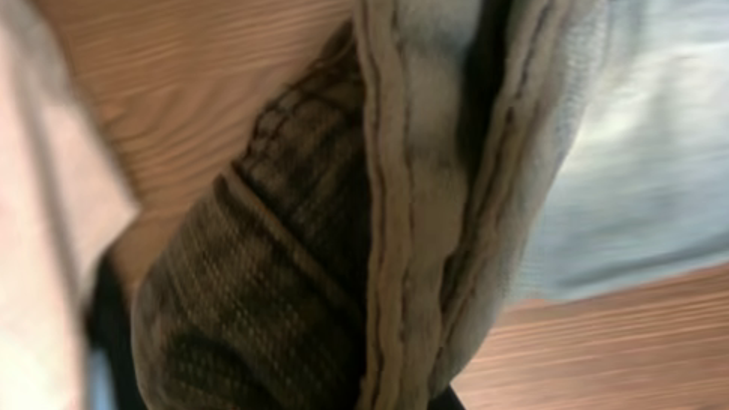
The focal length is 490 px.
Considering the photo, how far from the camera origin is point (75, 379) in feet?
1.020

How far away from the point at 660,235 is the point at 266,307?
0.321 meters

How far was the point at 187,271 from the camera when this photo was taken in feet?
0.280

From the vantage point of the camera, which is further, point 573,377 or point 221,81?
point 573,377

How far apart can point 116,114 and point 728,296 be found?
1.409ft

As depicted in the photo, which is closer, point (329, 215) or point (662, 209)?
point (329, 215)

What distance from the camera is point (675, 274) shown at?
0.331m

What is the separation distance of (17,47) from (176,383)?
0.994 ft

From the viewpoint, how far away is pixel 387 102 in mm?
85

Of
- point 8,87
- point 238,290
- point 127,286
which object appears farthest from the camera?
point 127,286

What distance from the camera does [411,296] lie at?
0.081 metres

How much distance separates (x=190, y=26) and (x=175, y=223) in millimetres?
132

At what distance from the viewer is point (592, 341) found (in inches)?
13.40

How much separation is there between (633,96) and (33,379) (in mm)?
413

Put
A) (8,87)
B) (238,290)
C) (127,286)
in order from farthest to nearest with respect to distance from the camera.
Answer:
(127,286), (8,87), (238,290)

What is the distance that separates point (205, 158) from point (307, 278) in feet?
0.876

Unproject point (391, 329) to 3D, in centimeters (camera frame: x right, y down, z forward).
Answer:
(0.4, 2.0, 7.8)

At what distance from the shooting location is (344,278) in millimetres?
82

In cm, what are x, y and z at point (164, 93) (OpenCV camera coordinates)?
(-13.4, -7.4, 32.0)

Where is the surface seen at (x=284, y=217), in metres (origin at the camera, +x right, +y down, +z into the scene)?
(-0.014, 0.002, 0.084)

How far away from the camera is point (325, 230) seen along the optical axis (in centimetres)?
8.3

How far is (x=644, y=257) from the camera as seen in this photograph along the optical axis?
327 mm

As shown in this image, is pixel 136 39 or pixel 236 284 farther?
pixel 136 39
